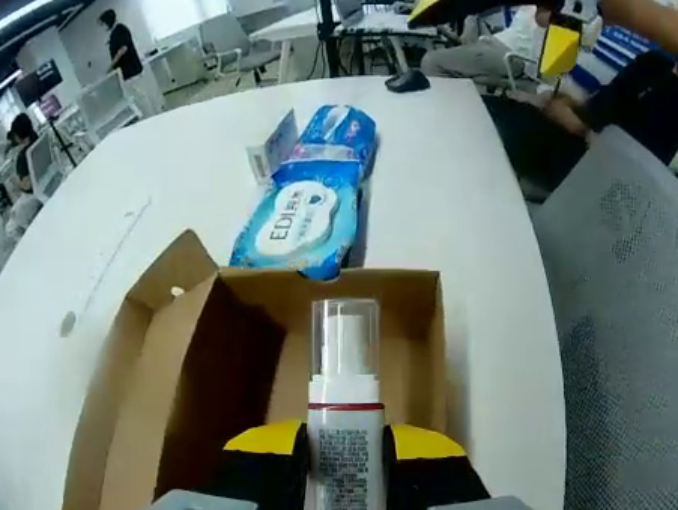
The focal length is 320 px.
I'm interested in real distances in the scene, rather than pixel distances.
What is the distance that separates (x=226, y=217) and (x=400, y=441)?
369 mm

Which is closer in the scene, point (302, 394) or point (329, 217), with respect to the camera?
point (302, 394)

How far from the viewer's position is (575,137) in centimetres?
68.0

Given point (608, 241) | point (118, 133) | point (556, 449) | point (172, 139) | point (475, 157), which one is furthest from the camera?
point (118, 133)

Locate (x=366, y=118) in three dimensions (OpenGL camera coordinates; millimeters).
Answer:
(37, 195, -421)

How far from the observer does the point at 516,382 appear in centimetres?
21.3

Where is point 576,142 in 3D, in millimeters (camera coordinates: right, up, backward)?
(674, 340, -679)

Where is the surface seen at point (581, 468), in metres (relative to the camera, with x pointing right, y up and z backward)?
(0.229, -0.196, -0.180)

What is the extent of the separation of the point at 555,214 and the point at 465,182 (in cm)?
12.2

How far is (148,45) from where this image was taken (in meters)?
3.232

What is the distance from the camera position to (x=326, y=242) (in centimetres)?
29.0

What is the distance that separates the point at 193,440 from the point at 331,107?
42.9 cm

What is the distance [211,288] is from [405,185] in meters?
0.269

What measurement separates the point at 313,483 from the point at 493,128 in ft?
1.784

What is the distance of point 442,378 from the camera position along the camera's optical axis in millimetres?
149

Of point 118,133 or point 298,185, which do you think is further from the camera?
point 118,133

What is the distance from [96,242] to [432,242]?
52.8 centimetres

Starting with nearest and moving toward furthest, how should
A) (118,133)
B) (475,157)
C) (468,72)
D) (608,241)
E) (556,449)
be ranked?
(556,449) → (608,241) → (475,157) → (118,133) → (468,72)

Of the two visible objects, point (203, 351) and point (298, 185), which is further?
point (298, 185)

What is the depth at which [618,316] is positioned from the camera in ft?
0.651

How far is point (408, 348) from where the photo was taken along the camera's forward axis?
246mm

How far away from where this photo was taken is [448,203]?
0.352 metres

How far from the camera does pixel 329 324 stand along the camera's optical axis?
0.114 meters
